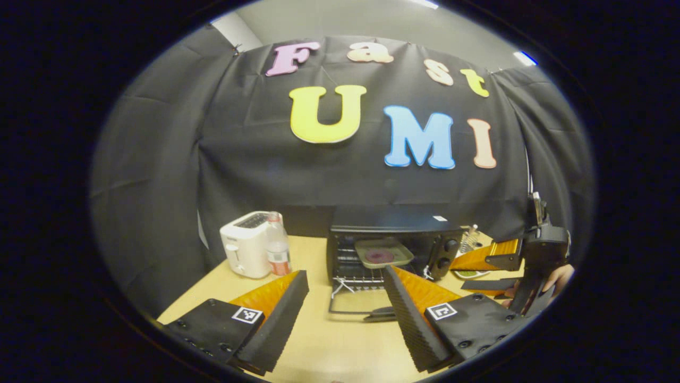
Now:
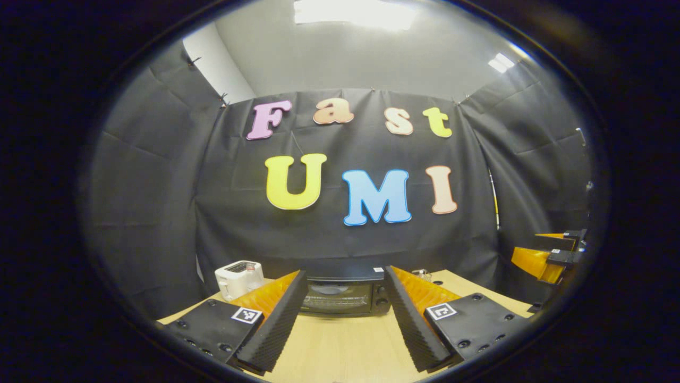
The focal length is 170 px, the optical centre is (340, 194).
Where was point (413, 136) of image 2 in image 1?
[453, 88]
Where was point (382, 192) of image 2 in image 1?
[427, 133]
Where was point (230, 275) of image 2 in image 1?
[242, 233]
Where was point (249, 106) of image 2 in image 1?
[269, 49]
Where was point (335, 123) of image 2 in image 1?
[373, 61]
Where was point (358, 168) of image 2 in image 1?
[401, 105]
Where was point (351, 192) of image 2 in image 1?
[394, 128]
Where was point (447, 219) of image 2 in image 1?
[486, 175]
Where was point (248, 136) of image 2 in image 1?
[268, 73]
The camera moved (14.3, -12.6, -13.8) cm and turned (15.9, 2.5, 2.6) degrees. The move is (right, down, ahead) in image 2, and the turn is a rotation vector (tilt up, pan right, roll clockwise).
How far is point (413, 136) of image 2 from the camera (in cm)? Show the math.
In image 1: (453, 88)
Lens distortion: too large to triangulate
Depth: about 100.6 cm
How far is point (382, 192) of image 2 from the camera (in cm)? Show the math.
In image 1: (427, 133)
Lens distortion: too large to triangulate
Depth: about 91.0 cm
